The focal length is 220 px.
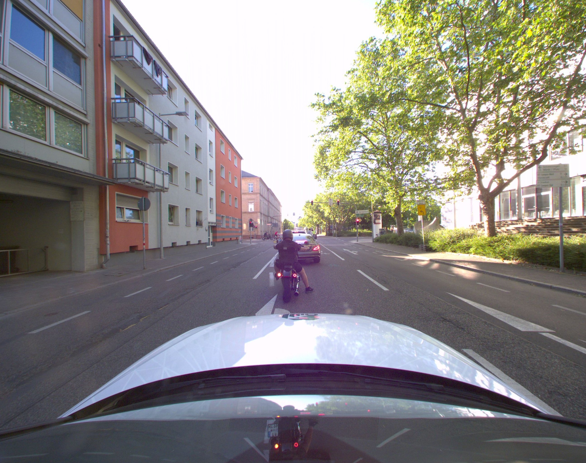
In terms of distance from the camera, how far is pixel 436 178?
1792 centimetres

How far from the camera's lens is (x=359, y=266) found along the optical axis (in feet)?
30.5

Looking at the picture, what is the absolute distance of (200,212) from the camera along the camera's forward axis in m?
19.2

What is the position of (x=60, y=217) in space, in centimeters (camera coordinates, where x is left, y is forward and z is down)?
(977, 904, -53)

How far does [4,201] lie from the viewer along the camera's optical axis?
908 centimetres

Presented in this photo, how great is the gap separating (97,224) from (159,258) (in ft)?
13.5

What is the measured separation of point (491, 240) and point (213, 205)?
21.1 meters

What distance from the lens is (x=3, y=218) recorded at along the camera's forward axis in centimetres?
911

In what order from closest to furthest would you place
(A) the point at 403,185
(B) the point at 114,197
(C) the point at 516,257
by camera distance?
(C) the point at 516,257
(B) the point at 114,197
(A) the point at 403,185

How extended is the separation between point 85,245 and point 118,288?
406cm

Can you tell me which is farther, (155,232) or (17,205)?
(155,232)

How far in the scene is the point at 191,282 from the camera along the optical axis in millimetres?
7111

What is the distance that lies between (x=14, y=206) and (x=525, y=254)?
2079 cm

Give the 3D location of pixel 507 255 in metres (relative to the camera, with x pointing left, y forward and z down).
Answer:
(-9.02, 9.42, 1.07)

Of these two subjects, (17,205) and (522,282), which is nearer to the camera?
(522,282)

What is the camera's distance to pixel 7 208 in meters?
9.11

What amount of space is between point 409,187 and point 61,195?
2614cm

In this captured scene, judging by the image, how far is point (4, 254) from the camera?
27.9 feet

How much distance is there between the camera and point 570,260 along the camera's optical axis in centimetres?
716

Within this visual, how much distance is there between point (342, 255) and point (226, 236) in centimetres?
1570

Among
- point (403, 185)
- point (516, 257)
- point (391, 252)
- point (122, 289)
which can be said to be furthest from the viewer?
point (403, 185)

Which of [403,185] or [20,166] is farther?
[403,185]

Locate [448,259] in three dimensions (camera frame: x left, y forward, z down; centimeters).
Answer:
(-746, 1082, 142)
